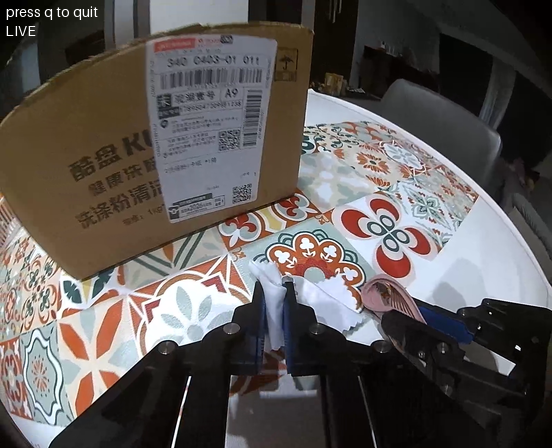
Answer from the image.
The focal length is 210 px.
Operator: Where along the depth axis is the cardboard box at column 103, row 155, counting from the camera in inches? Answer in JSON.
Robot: {"estimate_in": 3.3}
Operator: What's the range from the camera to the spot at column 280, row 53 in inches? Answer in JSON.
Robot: {"estimate_in": 3.7}
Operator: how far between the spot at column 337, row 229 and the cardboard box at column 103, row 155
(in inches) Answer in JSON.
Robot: {"estimate_in": 7.2}
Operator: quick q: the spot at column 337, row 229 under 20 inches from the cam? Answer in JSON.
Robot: {"estimate": true}
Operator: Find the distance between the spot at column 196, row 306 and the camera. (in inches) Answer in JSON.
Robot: {"estimate_in": 5.2}
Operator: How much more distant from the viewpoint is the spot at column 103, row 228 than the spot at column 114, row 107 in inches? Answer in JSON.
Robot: {"estimate_in": 1.7}
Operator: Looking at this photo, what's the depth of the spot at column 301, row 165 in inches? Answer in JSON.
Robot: {"estimate_in": 9.7}
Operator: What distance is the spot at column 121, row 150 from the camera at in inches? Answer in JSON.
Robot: {"estimate_in": 3.5}
